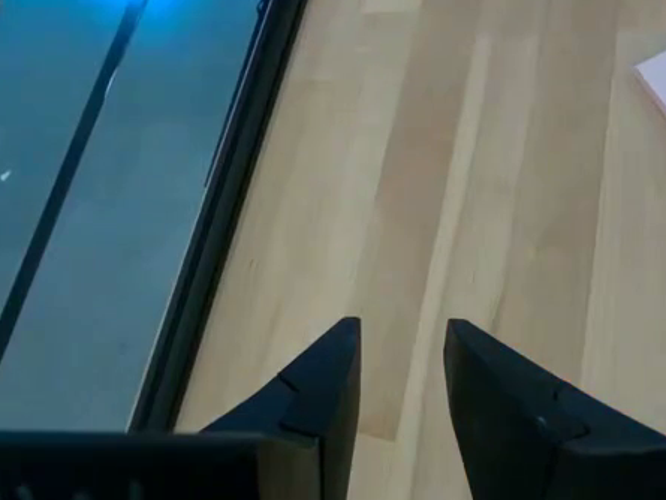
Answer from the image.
sensor-to-spot at (627, 87) distance: 12.0in
sensor-to-spot at (521, 11) distance: 13.7in
sensor-to-spot at (32, 246) distance: 64.6in
